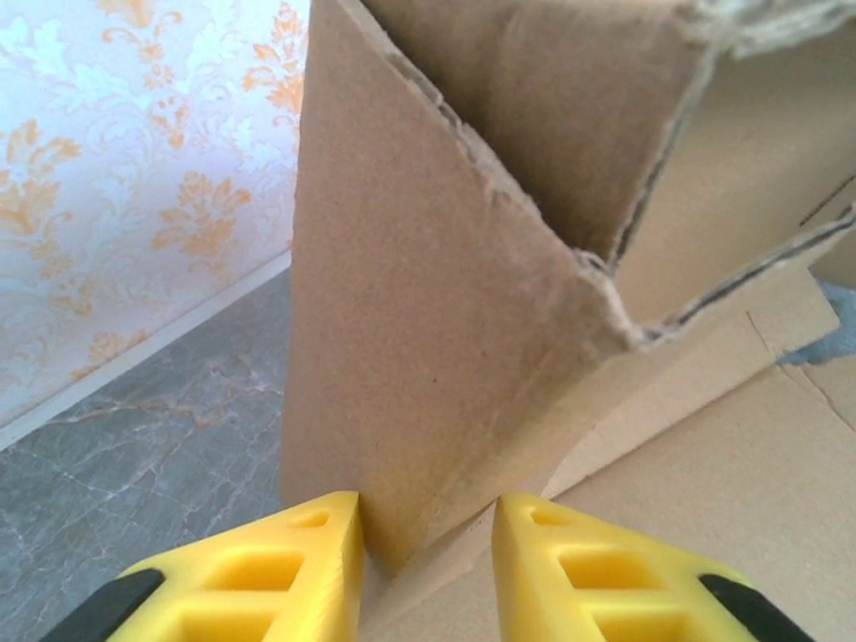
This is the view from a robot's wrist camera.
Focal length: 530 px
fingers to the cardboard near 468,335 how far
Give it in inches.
1.8 inches.

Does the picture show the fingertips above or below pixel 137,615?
Above.

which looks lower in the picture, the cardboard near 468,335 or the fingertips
The fingertips.

